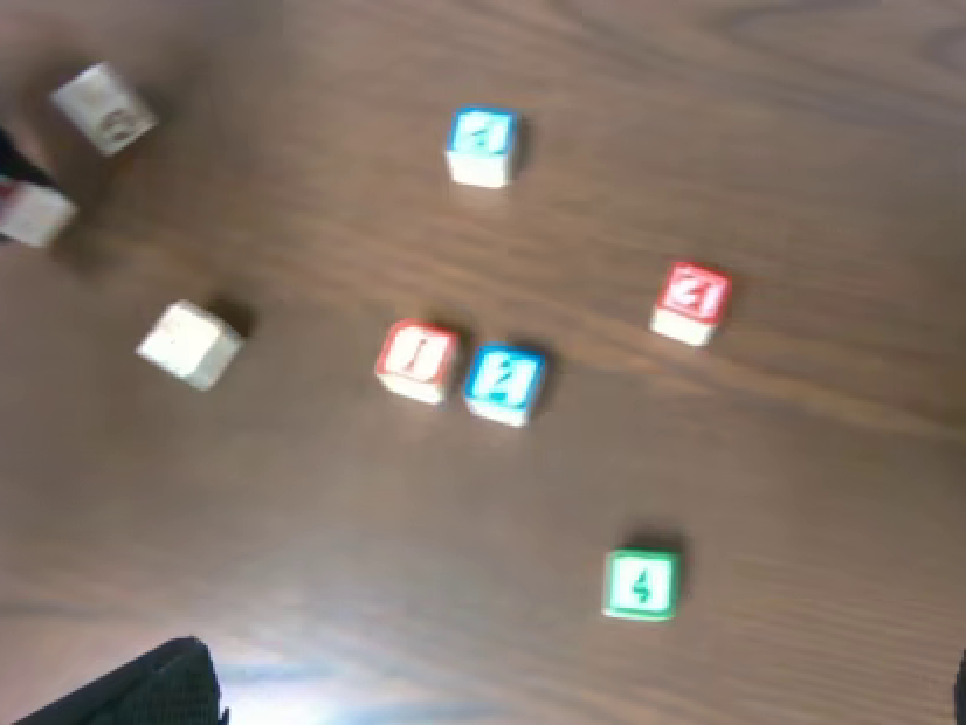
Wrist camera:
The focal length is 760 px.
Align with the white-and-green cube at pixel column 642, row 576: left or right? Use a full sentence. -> Compared with the jaws, the white-and-green cube at pixel column 642, row 576 is off to the right.
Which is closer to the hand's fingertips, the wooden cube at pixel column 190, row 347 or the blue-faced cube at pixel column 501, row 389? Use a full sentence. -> Of the two candidates, the wooden cube at pixel column 190, row 347 and the blue-faced cube at pixel column 501, row 389, the one nearest the TCP is the blue-faced cube.
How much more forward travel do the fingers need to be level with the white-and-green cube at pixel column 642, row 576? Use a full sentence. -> Depth-wise, along the approach, the white-and-green cube at pixel column 642, row 576 lies in front of the fingers by 22.1 centimeters.
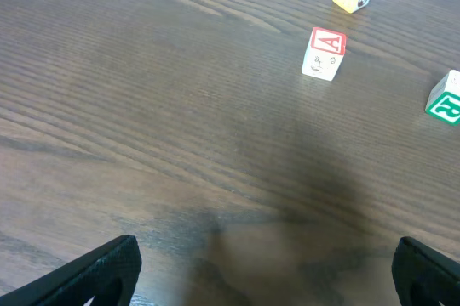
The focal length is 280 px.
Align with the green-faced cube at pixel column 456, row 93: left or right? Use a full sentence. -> Compared with the jaws, the green-faced cube at pixel column 456, row 93 is off to the right.
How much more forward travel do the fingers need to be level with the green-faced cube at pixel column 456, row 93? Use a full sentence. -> Depth-wise, along the approach, the green-faced cube at pixel column 456, row 93 lies in front of the fingers by 15.5 centimeters.
